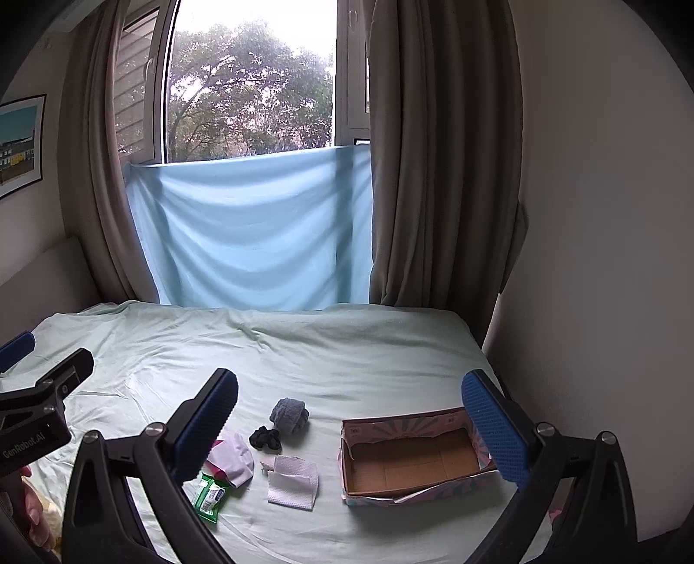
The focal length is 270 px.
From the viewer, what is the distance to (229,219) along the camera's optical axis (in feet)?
3.541

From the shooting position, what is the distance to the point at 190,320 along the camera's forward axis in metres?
0.966

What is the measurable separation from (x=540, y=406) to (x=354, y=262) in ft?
3.145

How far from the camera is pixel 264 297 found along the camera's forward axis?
1.269 meters

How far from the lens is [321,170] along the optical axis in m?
0.989

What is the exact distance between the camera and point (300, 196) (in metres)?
1.038

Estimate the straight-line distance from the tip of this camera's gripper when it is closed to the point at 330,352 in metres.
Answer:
0.727

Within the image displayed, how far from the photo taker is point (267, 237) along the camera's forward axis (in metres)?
1.125

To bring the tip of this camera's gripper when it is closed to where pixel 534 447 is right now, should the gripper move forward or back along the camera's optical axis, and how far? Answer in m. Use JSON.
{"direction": "back", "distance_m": 0.071}

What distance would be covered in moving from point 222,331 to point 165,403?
365 millimetres

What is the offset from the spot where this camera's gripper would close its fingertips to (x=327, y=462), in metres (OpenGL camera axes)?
(-0.048, -0.343, -0.395)

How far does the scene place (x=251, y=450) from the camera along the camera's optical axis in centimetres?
53.7

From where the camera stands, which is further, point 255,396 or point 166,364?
point 166,364

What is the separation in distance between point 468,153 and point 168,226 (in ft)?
4.496

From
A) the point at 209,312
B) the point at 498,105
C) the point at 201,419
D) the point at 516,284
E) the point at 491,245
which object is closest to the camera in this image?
the point at 201,419

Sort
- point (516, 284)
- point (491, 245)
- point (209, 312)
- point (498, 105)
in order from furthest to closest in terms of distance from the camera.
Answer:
point (209, 312) > point (491, 245) > point (516, 284) > point (498, 105)

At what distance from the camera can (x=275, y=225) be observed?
1100 millimetres

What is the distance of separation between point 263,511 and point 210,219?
3.762 feet

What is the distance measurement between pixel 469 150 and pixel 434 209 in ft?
0.873

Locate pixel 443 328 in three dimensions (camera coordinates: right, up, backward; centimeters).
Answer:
(33.5, -11.2, -88.9)

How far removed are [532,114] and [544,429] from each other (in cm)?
102.6

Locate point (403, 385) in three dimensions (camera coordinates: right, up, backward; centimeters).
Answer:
(15.9, -25.2, -71.7)

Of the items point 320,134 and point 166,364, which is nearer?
point 166,364

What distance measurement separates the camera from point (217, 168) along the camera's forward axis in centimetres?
96.5

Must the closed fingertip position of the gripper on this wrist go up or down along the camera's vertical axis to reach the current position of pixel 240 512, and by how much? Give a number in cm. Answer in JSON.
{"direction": "down", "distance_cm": 42.1}

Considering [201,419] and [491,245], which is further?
[491,245]

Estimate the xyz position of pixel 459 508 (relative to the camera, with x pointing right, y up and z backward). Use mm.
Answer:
(235, -447, -391)
